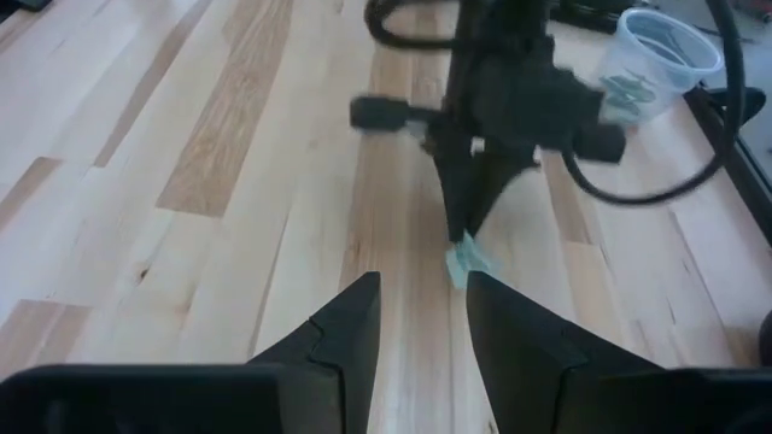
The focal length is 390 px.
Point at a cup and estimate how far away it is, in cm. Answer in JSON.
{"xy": [660, 65], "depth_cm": 37.5}
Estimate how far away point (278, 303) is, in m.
0.251
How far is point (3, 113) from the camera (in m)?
0.290
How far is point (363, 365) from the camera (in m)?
0.076
